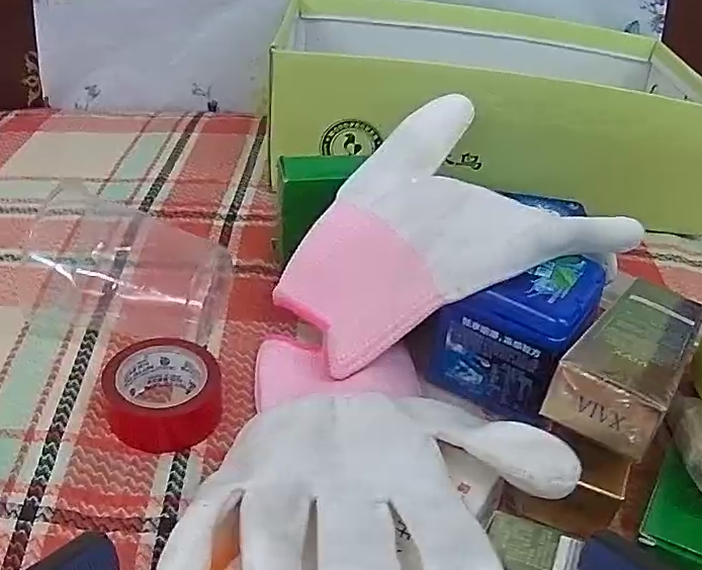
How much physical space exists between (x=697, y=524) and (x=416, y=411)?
4.27 inches

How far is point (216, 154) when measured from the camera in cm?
47.9

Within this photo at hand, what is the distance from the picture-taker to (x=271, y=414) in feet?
0.84

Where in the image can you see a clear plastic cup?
(128, 269)

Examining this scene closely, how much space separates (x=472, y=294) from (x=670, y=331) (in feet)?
0.28

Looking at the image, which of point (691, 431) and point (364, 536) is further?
point (691, 431)

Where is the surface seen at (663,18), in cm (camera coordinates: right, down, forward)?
(24.3, -21.4, 53.1)

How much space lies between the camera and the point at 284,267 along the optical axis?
366mm

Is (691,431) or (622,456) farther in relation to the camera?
(691,431)

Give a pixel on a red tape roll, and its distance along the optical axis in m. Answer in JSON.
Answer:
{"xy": [164, 390], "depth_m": 0.275}

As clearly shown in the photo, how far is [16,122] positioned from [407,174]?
1.118 feet

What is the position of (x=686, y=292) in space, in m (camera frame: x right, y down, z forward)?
(0.190, 0.001, 0.399)

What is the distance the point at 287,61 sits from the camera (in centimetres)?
39.0

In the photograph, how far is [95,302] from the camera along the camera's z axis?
0.31 metres

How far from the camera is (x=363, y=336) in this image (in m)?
0.30

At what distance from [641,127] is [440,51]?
0.606 ft

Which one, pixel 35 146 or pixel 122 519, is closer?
pixel 122 519

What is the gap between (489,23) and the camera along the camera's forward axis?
52.6 centimetres

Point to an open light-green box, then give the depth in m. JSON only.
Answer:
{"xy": [500, 117], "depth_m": 0.406}

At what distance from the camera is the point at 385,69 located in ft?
1.28
